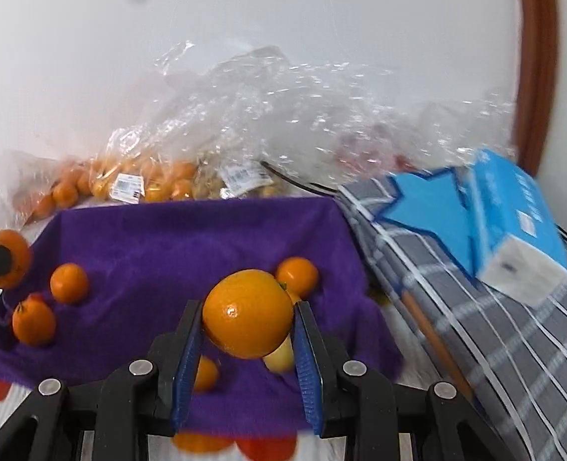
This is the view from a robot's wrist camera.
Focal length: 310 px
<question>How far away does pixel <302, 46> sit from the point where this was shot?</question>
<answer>approximately 37.0 cm</answer>
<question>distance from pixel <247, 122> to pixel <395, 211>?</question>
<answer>approximately 22.3 cm</answer>
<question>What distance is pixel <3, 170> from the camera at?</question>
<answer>approximately 26.2 cm</answer>
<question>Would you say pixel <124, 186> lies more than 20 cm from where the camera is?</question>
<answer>yes</answer>
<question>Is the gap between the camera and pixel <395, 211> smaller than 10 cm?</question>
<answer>no</answer>
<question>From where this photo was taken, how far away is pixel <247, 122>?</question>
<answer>approximately 38.1 cm</answer>
